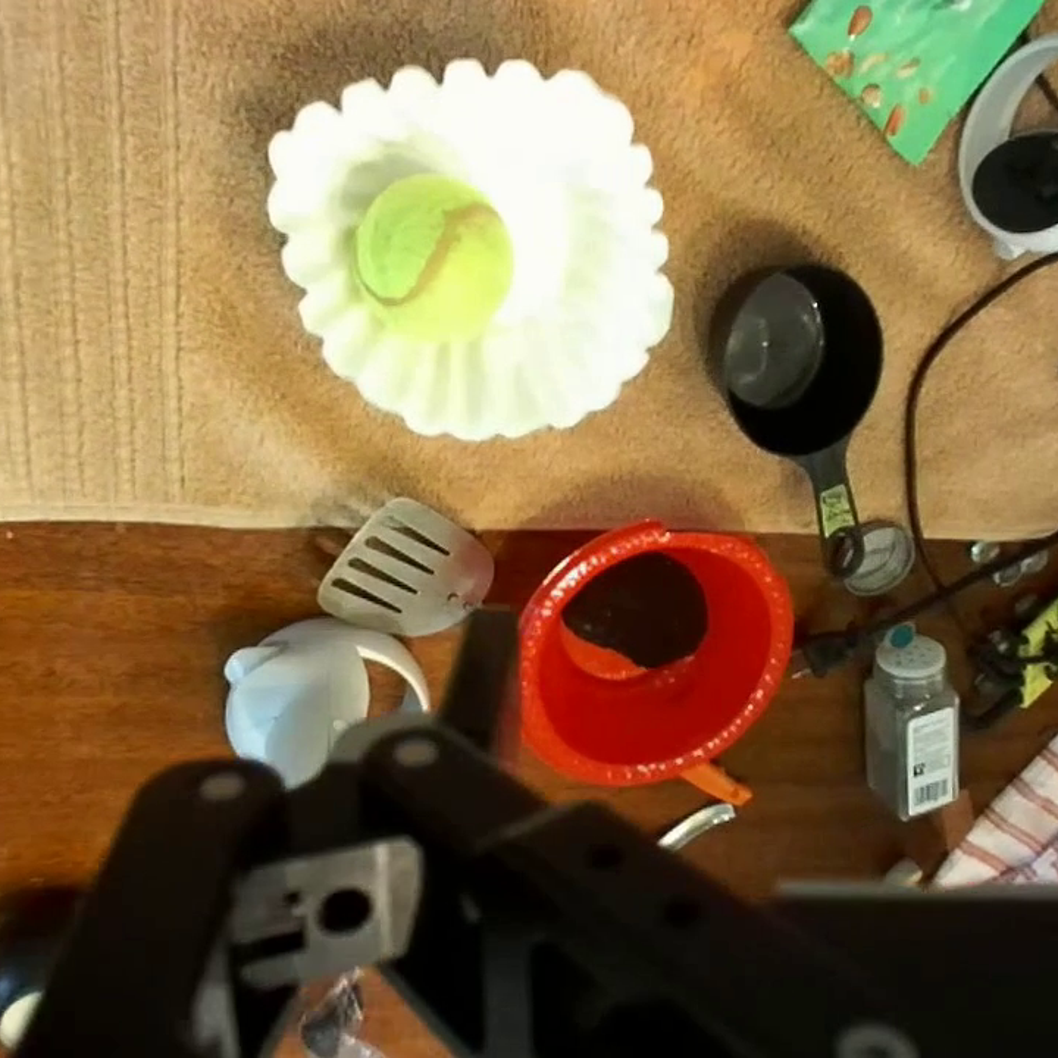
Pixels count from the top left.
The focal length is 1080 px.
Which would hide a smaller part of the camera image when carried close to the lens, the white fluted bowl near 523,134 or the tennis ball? The tennis ball.
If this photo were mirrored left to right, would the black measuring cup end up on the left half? Yes.
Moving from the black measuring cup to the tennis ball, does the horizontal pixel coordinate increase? No.
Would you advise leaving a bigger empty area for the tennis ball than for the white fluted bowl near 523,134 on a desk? No.
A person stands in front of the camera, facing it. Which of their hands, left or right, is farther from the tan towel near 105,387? Left.
